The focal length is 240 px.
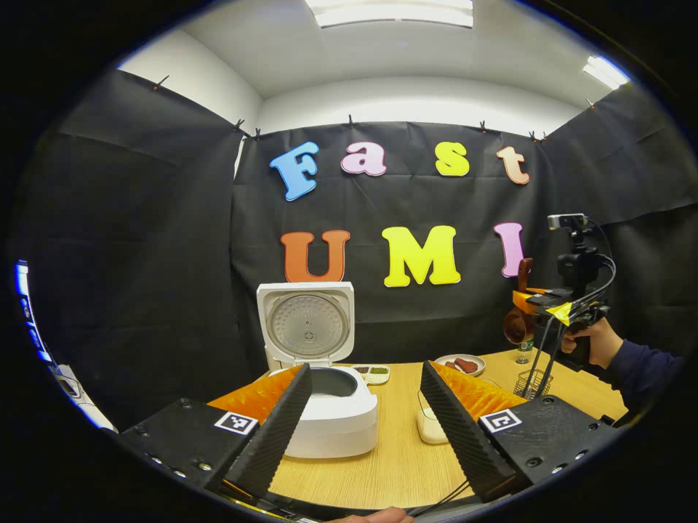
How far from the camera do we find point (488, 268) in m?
0.90

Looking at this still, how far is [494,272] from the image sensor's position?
89.2 centimetres

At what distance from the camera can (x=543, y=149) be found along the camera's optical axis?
874 millimetres

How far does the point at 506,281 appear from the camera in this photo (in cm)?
87.8

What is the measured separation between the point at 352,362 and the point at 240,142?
137.7 centimetres

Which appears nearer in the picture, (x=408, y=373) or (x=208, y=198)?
(x=408, y=373)

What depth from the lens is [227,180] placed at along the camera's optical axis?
3.108 feet

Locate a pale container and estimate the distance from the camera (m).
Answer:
[428, 428], 0.336 m

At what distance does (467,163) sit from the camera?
3.167 ft

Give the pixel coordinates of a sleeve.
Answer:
(643, 367)

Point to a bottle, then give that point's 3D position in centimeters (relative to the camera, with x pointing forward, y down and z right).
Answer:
(525, 354), at (59.2, 38.6, 63.0)

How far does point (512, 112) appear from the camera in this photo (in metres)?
1.07

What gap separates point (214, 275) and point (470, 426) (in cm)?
103.0

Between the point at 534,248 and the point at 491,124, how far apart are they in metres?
0.92

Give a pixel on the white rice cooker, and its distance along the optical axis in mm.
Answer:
[337,418], 269 mm

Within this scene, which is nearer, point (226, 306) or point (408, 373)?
point (408, 373)

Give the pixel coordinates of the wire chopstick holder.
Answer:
[534,381]

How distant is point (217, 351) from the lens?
807 millimetres

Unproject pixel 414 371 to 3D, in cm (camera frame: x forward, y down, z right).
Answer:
(72.7, 45.7, 23.0)

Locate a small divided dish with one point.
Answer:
(374, 374)

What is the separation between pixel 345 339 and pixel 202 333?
2.128 feet

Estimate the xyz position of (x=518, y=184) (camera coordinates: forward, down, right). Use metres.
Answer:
(0.908, -0.471, 0.875)

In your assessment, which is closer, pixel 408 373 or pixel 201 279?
pixel 408 373
